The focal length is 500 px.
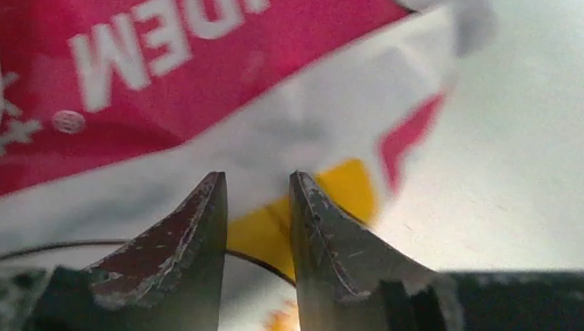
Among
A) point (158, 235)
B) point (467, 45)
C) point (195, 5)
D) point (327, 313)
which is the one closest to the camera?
point (327, 313)

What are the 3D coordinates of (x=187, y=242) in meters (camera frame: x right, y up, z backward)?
(-0.019, -0.014, -0.089)

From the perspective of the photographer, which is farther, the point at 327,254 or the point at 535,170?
the point at 535,170

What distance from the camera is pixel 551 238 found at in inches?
8.44

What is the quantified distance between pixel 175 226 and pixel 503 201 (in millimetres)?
171

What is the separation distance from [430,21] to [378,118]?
3.8 cm

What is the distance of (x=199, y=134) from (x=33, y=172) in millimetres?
57

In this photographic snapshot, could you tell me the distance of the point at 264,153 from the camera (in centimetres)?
16.1

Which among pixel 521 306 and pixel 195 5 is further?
pixel 195 5

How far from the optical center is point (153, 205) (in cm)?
16.6

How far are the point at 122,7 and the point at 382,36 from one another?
0.088 metres

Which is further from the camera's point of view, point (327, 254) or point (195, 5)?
point (195, 5)

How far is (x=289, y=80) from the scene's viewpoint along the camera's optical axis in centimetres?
16.1

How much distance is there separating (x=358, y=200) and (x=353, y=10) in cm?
6.2

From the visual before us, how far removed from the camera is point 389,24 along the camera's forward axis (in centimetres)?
16.4

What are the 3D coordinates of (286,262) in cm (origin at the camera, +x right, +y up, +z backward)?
(-0.2, -2.9, -15.5)

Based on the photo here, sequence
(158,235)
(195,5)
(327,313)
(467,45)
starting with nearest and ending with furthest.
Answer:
(327,313) < (158,235) < (195,5) < (467,45)

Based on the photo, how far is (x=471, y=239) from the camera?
0.247 meters

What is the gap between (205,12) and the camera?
0.159 metres

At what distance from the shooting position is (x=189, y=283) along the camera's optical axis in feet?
0.241

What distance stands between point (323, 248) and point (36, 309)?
0.062 meters

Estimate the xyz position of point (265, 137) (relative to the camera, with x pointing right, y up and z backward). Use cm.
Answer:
(-0.9, 0.9, -16.1)

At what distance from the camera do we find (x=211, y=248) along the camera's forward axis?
10.0 centimetres
